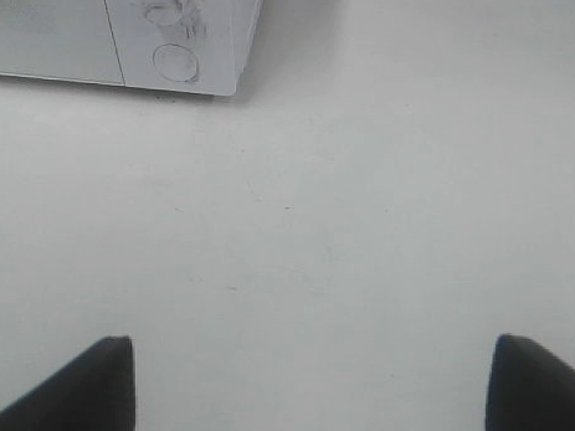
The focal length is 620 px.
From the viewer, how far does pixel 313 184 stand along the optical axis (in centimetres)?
48.5

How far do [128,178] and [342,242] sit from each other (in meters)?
0.173

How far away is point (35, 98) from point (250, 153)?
0.634 feet

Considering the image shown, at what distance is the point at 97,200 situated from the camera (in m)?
0.471

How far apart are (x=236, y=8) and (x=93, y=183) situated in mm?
172

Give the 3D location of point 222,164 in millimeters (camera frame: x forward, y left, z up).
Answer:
(496, 51, 41)

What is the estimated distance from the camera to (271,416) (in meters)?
0.367

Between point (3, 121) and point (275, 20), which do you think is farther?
point (275, 20)

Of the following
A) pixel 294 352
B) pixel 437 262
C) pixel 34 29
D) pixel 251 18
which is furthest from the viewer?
pixel 251 18

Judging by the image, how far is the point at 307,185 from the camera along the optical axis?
48.4cm

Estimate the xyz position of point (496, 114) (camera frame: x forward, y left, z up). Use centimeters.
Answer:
(54.4, -18.5, 8.9)

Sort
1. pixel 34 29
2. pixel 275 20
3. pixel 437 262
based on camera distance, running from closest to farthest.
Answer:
pixel 437 262 → pixel 34 29 → pixel 275 20

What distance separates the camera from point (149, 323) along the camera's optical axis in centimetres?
40.5

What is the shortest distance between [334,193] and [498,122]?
17.2 cm

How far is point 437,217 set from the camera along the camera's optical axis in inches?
18.35

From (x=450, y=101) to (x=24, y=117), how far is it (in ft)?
1.196

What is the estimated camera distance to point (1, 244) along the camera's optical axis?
1.456ft

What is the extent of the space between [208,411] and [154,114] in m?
0.267

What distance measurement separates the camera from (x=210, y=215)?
1.518 ft

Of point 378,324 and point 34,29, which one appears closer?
point 378,324

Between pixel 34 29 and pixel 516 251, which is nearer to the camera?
pixel 516 251

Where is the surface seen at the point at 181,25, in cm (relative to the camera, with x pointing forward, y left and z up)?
(47.4, 7.9, 14.3)

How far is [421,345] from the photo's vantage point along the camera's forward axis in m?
0.397
